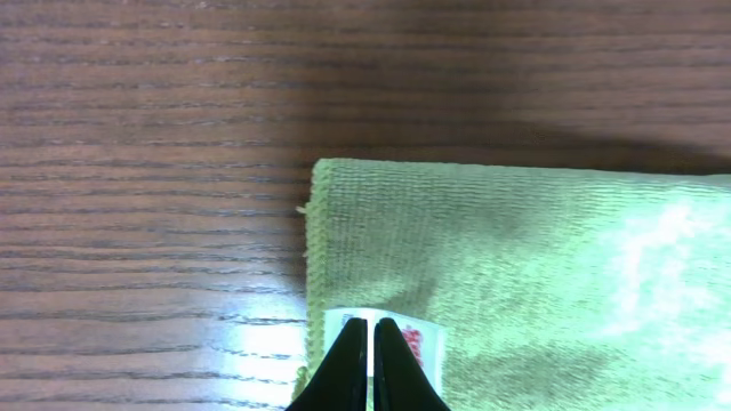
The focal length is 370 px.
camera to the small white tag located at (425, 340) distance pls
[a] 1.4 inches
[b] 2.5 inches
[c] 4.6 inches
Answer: [c]
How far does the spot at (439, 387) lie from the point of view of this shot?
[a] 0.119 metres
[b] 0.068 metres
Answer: [a]
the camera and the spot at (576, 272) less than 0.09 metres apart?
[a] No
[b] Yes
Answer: [a]
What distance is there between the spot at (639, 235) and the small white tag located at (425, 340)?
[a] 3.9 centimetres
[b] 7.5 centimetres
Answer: [b]
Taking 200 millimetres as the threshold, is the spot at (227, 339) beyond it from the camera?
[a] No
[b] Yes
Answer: [a]
